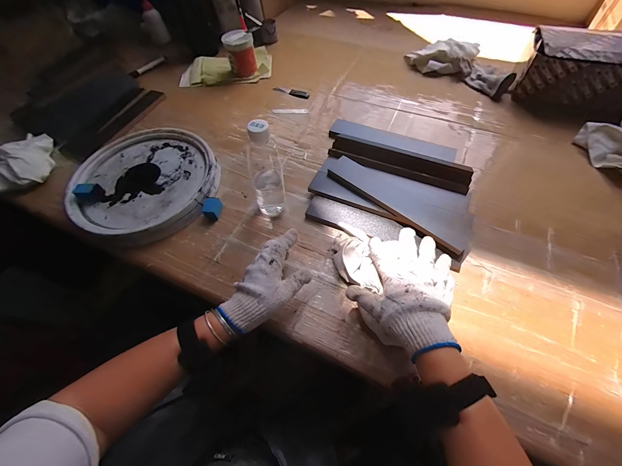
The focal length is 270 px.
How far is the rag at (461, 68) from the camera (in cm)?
74.2
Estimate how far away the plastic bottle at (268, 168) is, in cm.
46.3
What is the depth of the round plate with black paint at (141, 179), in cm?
57.1
